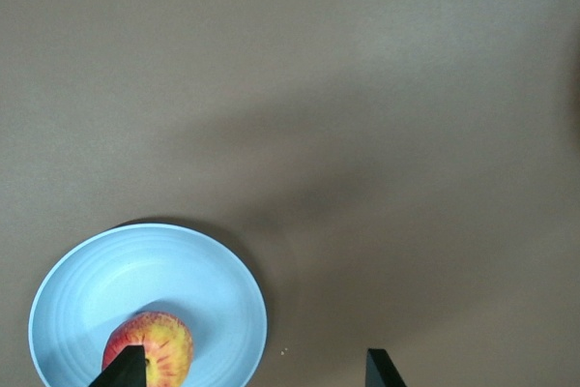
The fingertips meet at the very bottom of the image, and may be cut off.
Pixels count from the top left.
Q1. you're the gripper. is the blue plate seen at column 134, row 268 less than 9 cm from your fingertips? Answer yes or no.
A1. No.

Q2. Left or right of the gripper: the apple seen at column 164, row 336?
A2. Going by the photo, left.

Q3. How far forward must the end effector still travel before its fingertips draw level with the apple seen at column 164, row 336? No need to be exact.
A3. Approximately 13 cm.

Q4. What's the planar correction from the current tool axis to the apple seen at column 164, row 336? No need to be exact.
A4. Move 8 cm left and 3 cm down.

